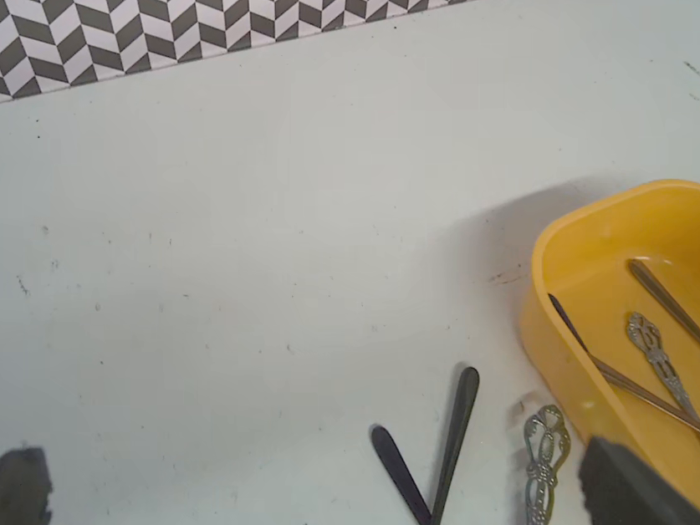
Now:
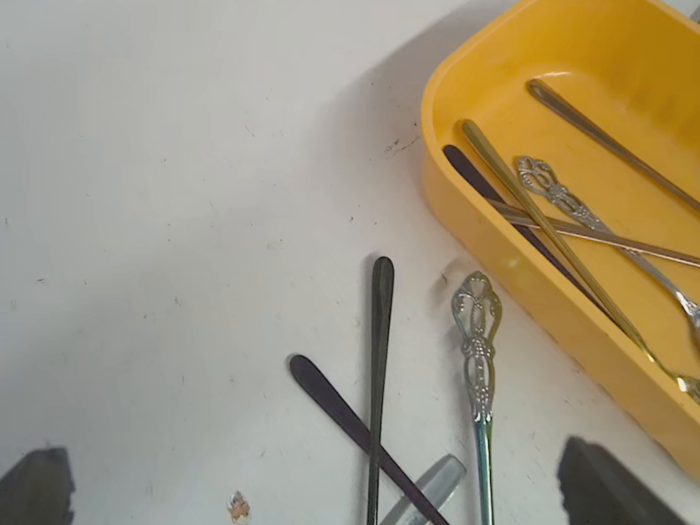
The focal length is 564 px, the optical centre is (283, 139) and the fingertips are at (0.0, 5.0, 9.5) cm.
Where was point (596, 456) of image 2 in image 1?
[621, 458]
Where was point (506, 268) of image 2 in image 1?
[582, 409]
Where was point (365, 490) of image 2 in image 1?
out of view
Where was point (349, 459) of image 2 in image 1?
out of view
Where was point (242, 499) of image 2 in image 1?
out of view
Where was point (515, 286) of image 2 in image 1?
[587, 428]
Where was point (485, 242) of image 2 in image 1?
[567, 381]
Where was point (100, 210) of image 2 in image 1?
[241, 254]
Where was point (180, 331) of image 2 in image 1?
[285, 372]
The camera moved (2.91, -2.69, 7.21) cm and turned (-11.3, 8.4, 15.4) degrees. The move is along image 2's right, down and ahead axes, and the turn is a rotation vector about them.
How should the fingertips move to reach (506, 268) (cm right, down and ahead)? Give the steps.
Match in image 1: (582, 409)
Lens distortion: small, but non-square pixels can throw off triangulation
Depth by eye: about 27.4 cm
Right of the camera: about 10.8 cm
Down from the camera: about 5.8 cm
Offset = (right, down, depth) - fingertips = (10.8, 5.8, 27.4) - (0.0, 5.0, 9.5) = (10.8, 0.8, 17.9) cm
Would the fingertips close on that exact spot? no
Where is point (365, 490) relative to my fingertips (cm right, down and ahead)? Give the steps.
Match in image 1: out of view, so can't triangulate
Depth by eye: about 25.9 cm
Right of the camera: about 3.7 cm
Down from the camera: about 15.1 cm
Offset = (right, down, depth) - fingertips = (3.7, 15.1, 25.9) - (0.0, 5.0, 9.5) = (3.7, 10.1, 16.4) cm
Would the fingertips close on that exact spot? no
